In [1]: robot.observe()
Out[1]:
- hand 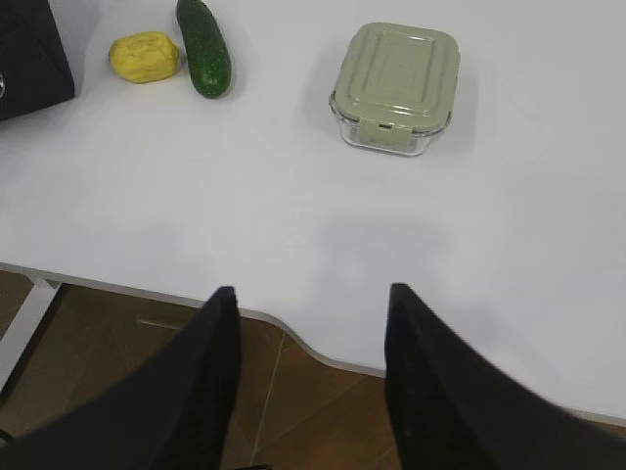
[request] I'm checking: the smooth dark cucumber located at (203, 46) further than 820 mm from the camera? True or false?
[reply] false
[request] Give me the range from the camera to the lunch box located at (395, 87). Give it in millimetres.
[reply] 422
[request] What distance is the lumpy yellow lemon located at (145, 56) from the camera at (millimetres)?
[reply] 483
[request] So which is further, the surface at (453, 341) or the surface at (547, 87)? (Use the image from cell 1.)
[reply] surface at (547, 87)
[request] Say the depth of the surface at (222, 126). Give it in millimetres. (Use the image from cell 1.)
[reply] 476
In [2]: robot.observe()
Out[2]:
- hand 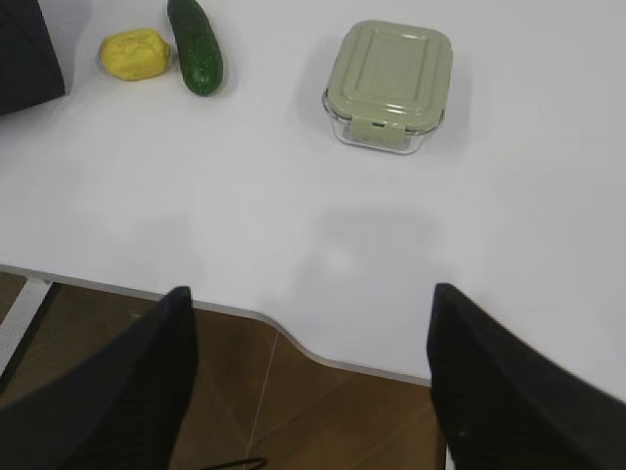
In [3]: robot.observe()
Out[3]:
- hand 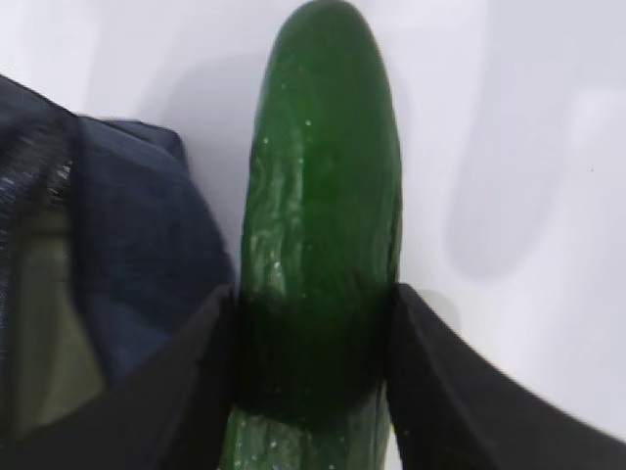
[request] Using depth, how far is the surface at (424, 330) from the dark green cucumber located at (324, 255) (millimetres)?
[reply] 28
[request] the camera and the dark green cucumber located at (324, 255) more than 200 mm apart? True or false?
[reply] false
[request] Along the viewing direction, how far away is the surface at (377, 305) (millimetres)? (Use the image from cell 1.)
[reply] 367
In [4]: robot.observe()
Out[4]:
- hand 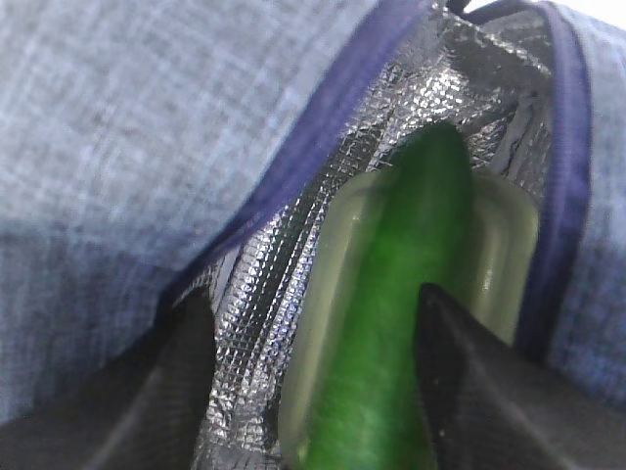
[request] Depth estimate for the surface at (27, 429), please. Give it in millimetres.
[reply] 64
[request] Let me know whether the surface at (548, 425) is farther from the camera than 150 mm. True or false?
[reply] false
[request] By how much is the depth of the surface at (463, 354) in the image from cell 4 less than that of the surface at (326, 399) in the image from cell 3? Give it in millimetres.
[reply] 27
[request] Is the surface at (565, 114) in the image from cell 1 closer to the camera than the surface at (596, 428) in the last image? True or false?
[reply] false
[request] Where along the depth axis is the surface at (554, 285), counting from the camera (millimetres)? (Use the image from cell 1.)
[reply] 378
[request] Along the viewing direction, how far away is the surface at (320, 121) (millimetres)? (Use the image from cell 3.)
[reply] 108
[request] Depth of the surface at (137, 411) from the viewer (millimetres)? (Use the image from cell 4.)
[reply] 69
